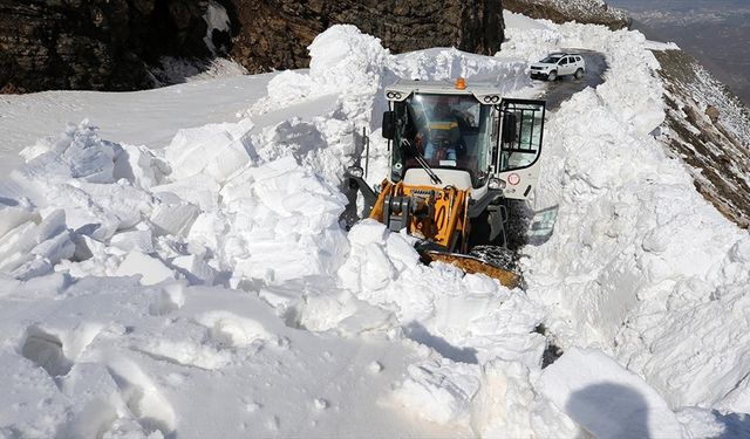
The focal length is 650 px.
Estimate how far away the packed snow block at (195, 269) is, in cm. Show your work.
Edge pixels: (176, 256), (212, 284)
Physical size ≈ 39.1 cm
Size in the image = √((212 - 176)² + (284 - 256)²) = 46 px
Distance from the camera = focal length · physical size / size in the image = 650 · 39.1 / 46 = 552.5 cm
